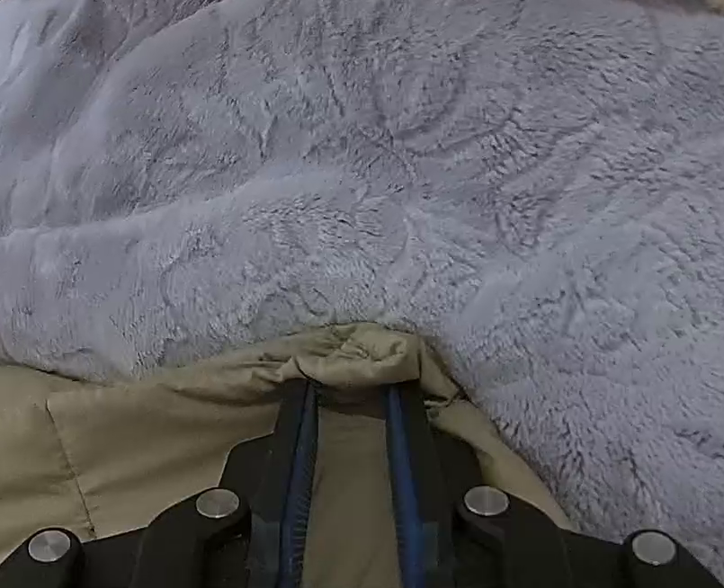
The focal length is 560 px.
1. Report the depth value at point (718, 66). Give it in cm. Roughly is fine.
9 centimeters
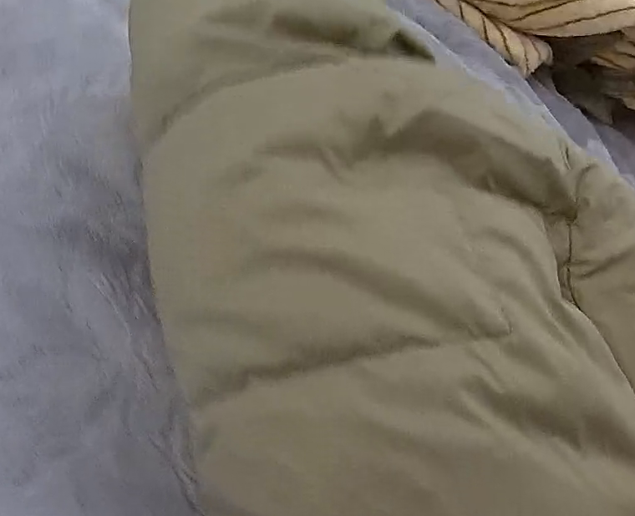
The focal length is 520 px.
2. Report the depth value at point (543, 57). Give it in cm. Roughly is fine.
47 centimeters
